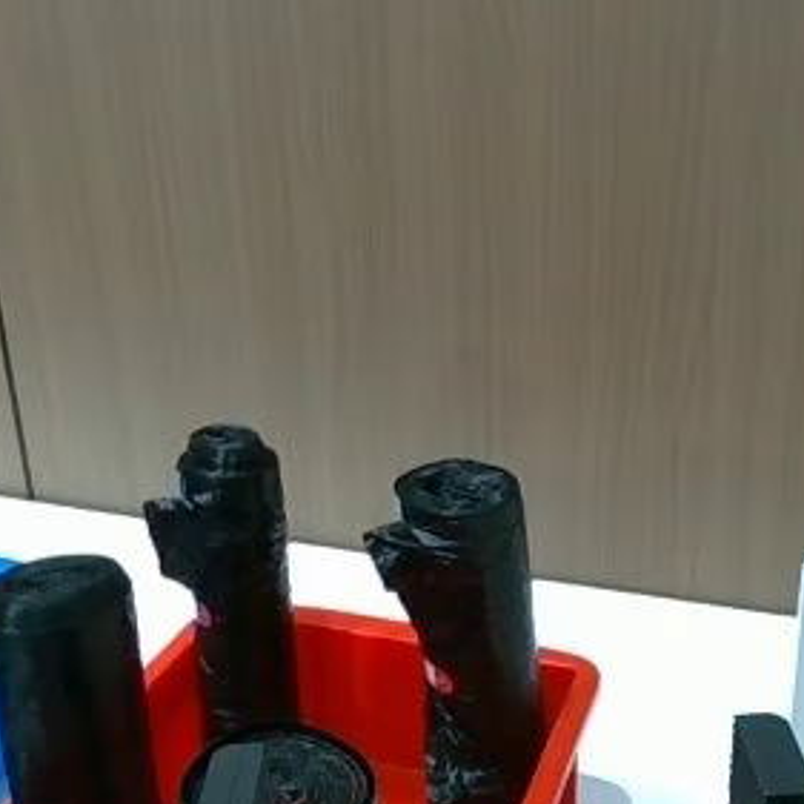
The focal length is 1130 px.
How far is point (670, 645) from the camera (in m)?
0.608
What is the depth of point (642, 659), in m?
0.593
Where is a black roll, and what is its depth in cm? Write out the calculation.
Pixel: (58, 625)
Opposite edges: (13, 799), (155, 779)
Span in pixels = √((155 - 13)² + (799 - 779)²) = 143 px
Physical span ≈ 4.2 cm
Depth = focal length × physical span / span in pixels = 1130 × 4.2 / 143 = 33.2 cm
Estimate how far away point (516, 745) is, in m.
0.424
